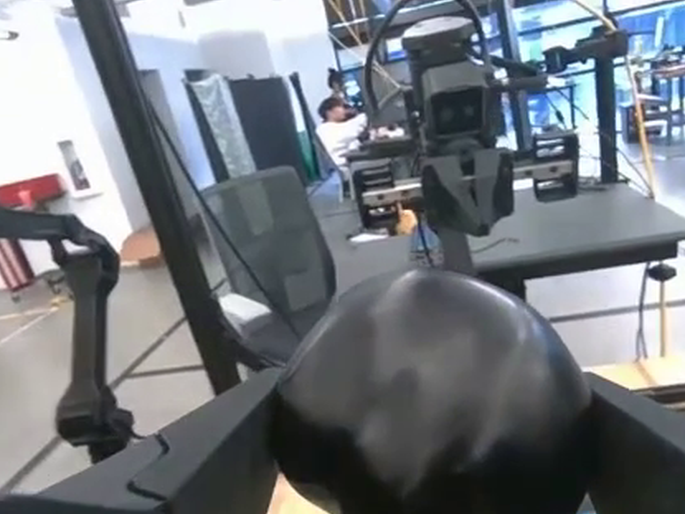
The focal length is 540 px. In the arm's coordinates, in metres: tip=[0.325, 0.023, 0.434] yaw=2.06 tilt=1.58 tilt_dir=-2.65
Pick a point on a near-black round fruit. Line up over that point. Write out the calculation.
Near-black round fruit: pixel (431, 410)
Spot straight below the gripper: (437, 390)
Offset right in the picture ~ -0.001 m
Offset up in the picture ~ -0.028 m
Picture right, in the arm's axes = (cos(yaw), sin(yaw)) = (cos(2.06), sin(2.06)) = (-0.470, 0.883)
Picture up, in the arm's axes = (-sin(yaw), cos(yaw)) = (-0.883, -0.470)
Move = offset right * picture right + offset up * picture up = -0.001 * (-0.470, 0.883) + (-0.028) * (-0.883, -0.470) = (0.025, 0.012) m
New position = tip + move = (0.325, 0.023) + (0.025, 0.012) = (0.350, 0.035) m
Distance to move = sqrt(0.025**2 + 0.012**2) = 0.028 m
Lined up already (within 0.02 m)? 0.028 >= 0.02, so no
